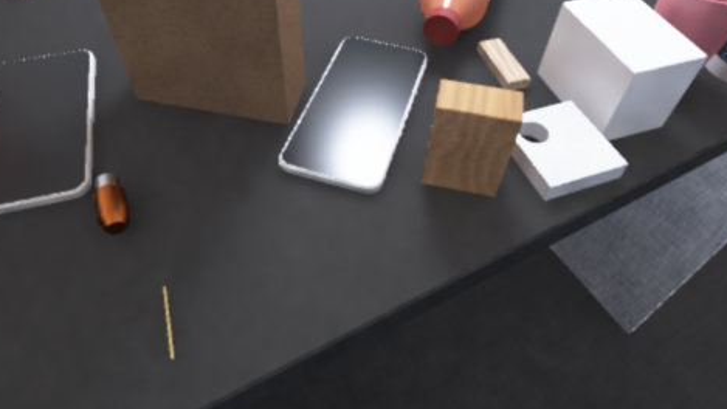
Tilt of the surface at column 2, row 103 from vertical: 90 degrees
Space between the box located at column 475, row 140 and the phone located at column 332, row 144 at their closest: 0.023 meters
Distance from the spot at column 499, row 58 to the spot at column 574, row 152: 0.116 meters
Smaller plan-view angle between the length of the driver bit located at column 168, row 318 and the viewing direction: 22 degrees
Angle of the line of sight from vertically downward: 36 degrees
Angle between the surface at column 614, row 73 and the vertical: 0 degrees
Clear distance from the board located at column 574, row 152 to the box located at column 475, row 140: 0.017 meters
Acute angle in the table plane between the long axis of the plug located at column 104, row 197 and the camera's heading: 28 degrees
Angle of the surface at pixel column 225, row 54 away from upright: 0 degrees
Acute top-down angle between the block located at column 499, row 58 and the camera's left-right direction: 73 degrees
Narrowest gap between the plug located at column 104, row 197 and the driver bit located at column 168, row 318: 0.050 meters
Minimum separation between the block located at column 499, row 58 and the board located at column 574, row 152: 0.037 meters
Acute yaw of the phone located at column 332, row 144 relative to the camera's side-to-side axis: 73 degrees
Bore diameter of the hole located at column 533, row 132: 0.023 meters
